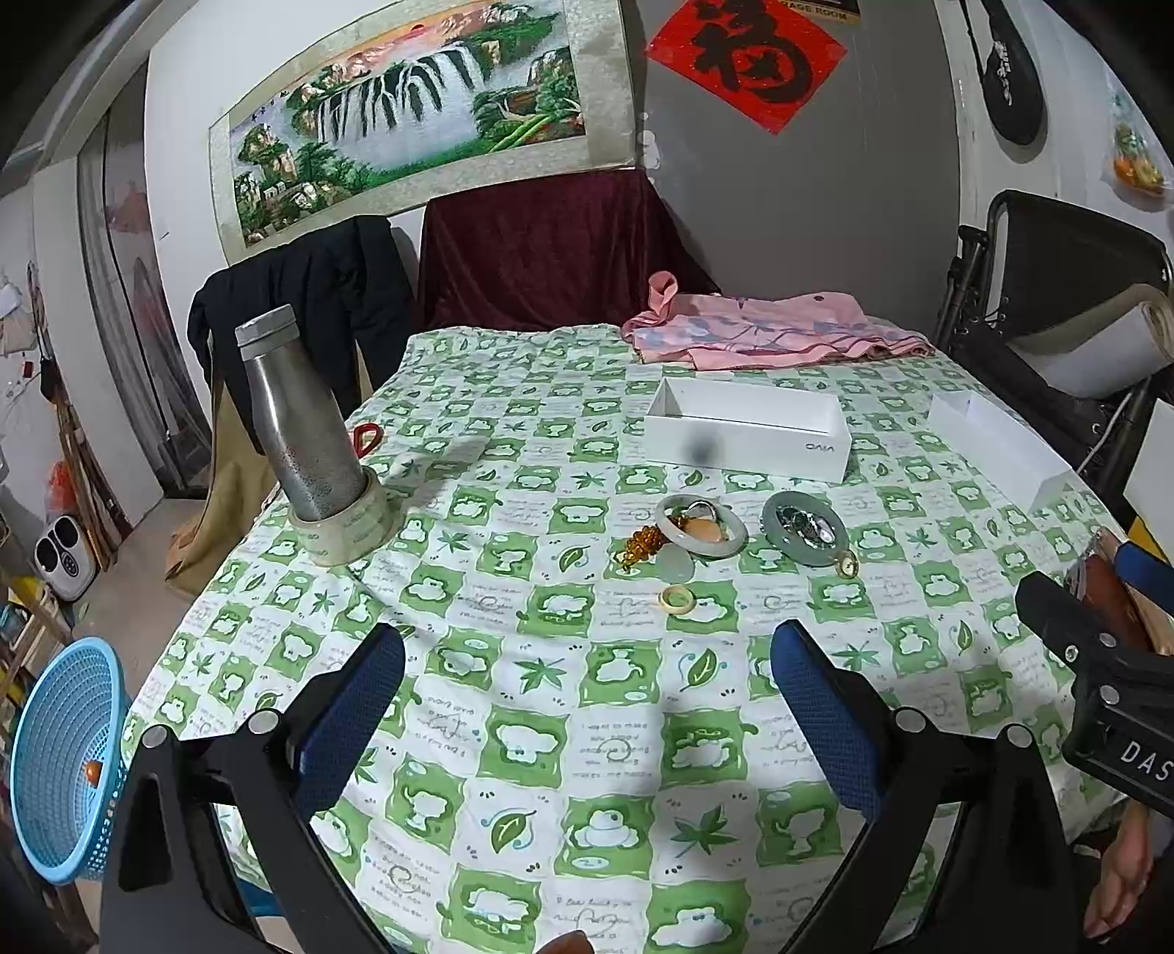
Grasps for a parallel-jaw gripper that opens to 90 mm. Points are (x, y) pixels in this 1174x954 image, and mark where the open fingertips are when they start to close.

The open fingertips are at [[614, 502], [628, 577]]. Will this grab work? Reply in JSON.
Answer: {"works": false, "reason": "slips"}

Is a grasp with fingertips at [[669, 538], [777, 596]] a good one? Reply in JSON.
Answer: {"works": false, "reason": "finger_hits_object"}

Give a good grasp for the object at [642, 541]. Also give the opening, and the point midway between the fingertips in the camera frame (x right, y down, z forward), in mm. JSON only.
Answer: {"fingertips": [[645, 510], [743, 562]], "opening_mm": 89, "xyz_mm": [74, 25, 320]}

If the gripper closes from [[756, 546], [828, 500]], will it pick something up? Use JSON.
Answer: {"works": true}

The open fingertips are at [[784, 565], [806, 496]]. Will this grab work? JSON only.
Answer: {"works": true}

